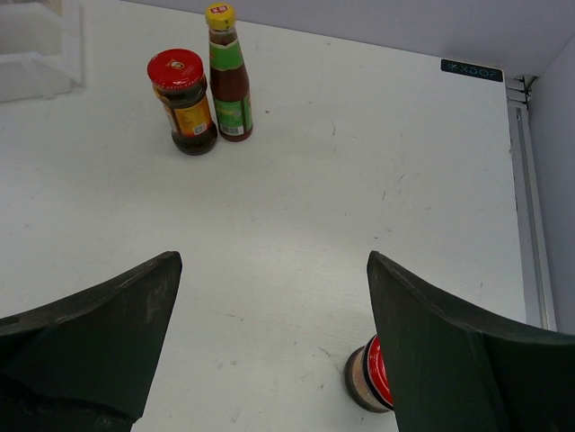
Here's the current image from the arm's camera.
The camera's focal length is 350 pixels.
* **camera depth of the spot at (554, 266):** 47.9 cm
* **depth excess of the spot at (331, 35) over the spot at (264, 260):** 21.4 cm
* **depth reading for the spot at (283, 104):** 57.5 cm
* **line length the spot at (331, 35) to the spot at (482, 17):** 25.5 cm
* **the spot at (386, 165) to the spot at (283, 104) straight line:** 19.5 cm
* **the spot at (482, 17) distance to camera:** 57.4 cm
